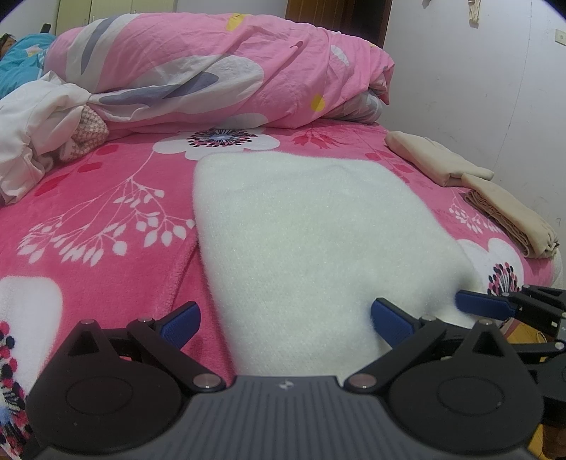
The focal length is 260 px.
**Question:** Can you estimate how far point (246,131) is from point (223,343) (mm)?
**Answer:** Estimated: 493 millimetres.

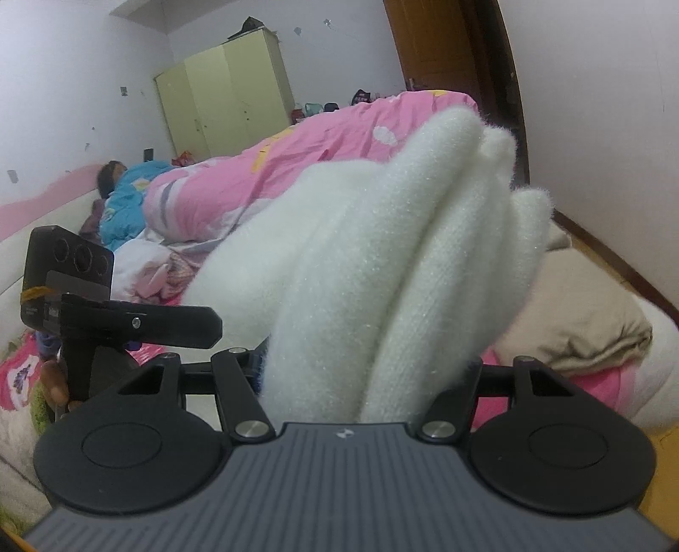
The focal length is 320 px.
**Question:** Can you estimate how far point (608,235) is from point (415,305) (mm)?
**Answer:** Estimated: 1602 millimetres.

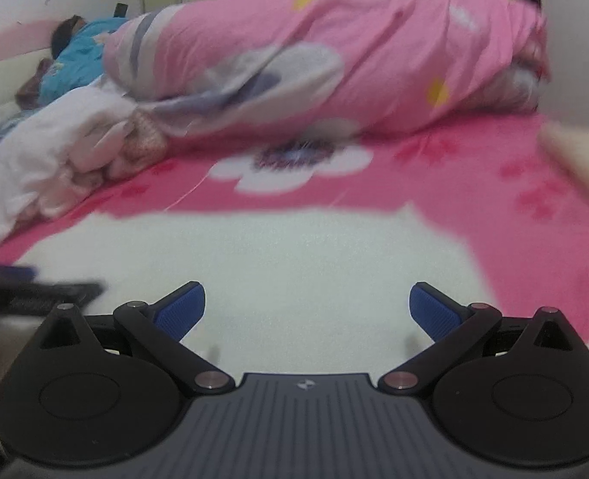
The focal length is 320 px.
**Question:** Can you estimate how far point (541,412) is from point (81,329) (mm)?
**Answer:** Estimated: 107 millimetres.

